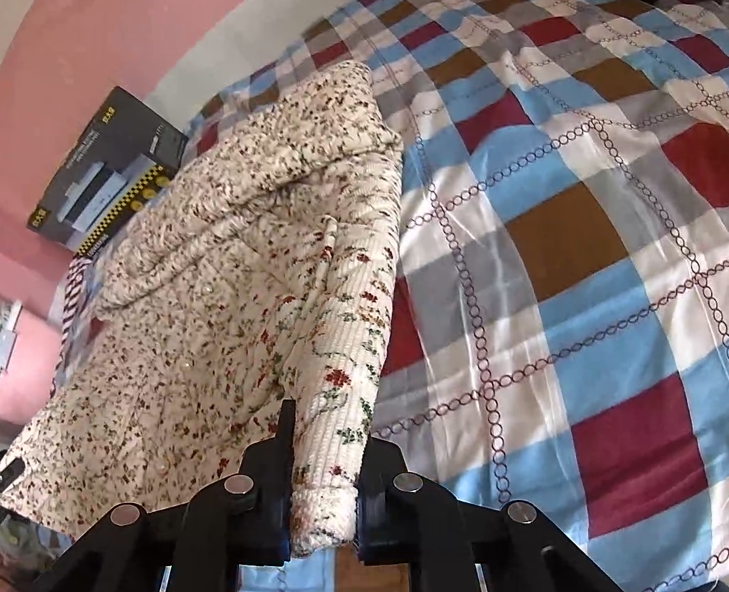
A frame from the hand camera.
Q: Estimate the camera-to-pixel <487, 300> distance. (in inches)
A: About 9.3 in.
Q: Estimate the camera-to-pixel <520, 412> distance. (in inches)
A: About 7.4 in.
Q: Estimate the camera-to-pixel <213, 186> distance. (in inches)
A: About 14.7 in.
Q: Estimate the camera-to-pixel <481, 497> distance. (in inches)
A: About 6.8 in.
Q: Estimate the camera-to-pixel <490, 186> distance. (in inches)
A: About 10.7 in.
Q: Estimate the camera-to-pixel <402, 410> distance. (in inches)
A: About 9.0 in.
